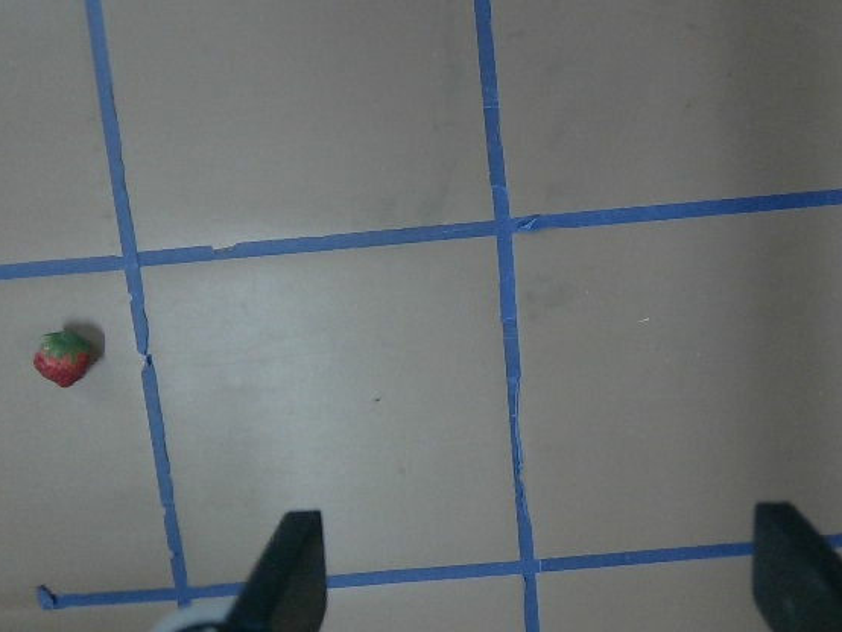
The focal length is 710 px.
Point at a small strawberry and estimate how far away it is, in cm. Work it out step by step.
Pixel: (66, 359)
Opposite edges: (41, 342), (87, 371)
Span in pixels = sqrt((87 - 41)**2 + (371 - 342)**2) = 54 px
Actual span ~ 3.3 cm
Distance = focal length * actual span / span in pixels = 710 * 3.3 / 54 = 43.4 cm
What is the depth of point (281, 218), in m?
0.46
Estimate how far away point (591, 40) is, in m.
0.44
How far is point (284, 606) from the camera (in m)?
0.12
